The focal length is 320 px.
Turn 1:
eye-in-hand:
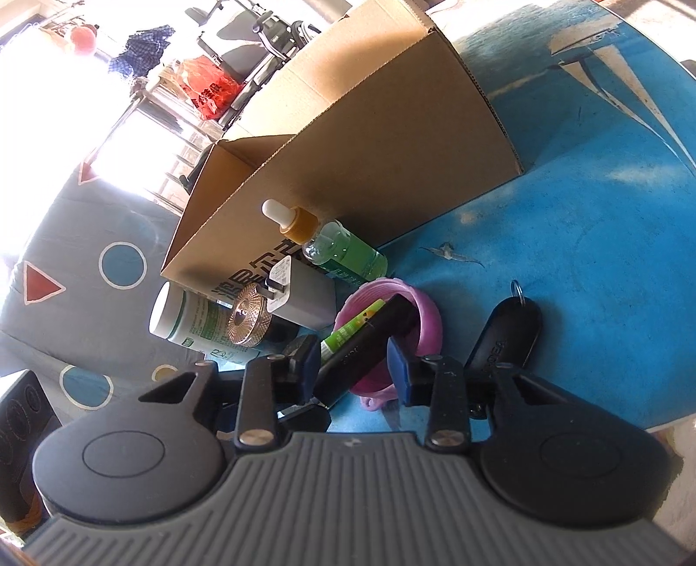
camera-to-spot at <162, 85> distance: 164 cm
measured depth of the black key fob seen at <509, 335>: 15 cm
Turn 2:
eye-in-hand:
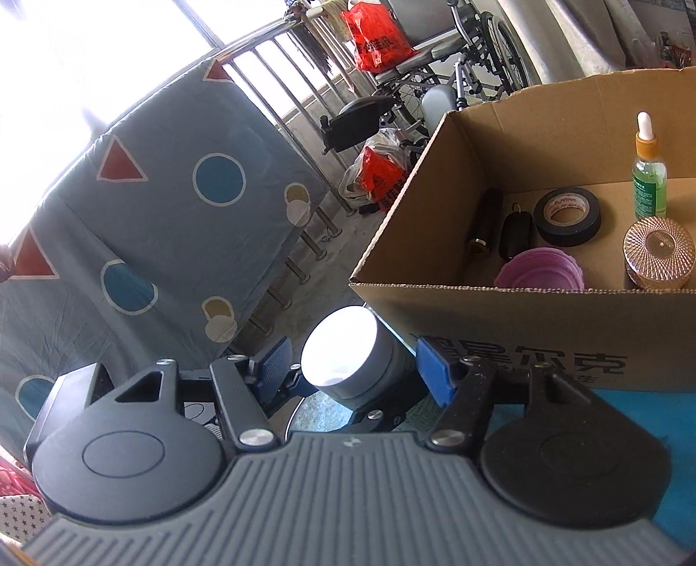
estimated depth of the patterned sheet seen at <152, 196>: 105 cm
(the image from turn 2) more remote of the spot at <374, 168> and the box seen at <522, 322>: The spot at <374, 168>
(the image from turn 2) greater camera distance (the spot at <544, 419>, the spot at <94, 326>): The spot at <94, 326>
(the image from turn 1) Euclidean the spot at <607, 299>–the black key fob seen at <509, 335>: 6 cm
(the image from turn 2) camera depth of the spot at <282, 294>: 149 cm
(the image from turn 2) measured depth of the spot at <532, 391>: 7 cm
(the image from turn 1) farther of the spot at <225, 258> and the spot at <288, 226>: The spot at <225, 258>
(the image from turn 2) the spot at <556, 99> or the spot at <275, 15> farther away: The spot at <275, 15>
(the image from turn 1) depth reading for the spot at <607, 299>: 13 cm
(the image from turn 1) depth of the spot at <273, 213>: 20 cm
